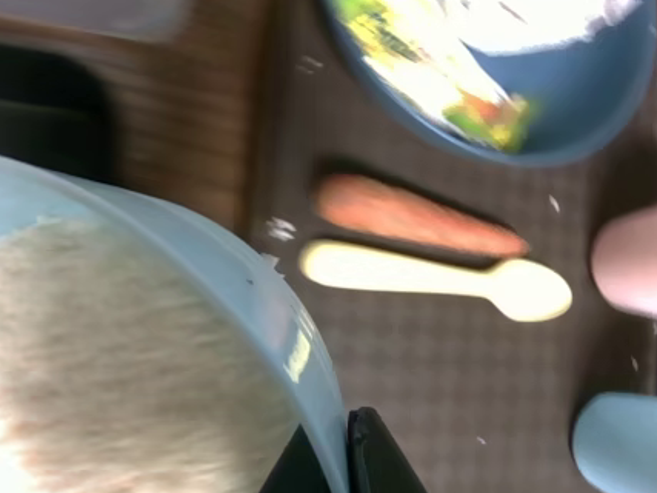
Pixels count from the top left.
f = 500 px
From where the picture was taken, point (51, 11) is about 227 mm away.
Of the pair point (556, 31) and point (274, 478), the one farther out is point (556, 31).
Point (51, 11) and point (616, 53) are 294 mm apart.
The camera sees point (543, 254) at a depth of 305 mm.
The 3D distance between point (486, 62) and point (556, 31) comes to 39 mm.
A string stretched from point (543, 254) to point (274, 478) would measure 278 mm.
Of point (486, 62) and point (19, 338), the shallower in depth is point (19, 338).
